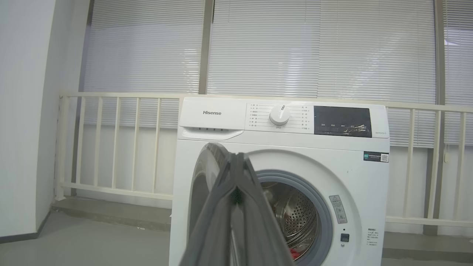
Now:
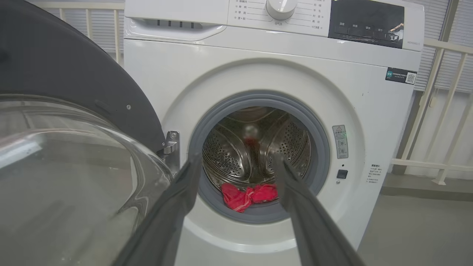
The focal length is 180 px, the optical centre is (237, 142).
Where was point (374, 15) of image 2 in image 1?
[345, 117]
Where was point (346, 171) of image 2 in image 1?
[347, 235]
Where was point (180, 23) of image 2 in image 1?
[214, 129]
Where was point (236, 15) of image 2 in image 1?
[250, 124]
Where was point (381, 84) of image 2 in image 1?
[361, 163]
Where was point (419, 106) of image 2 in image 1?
[432, 163]
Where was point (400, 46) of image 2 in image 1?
[370, 136]
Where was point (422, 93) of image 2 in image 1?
[432, 150]
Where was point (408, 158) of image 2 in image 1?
[435, 217]
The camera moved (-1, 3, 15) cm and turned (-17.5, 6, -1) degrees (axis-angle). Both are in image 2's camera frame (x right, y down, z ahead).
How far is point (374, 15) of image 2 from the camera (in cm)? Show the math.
Same point in image 1: (345, 117)
Lens distortion: too large to triangulate
Depth: about 32.2 cm
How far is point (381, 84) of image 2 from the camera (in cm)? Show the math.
Same point in image 1: (361, 163)
Lens distortion: too large to triangulate
Depth: about 35.1 cm
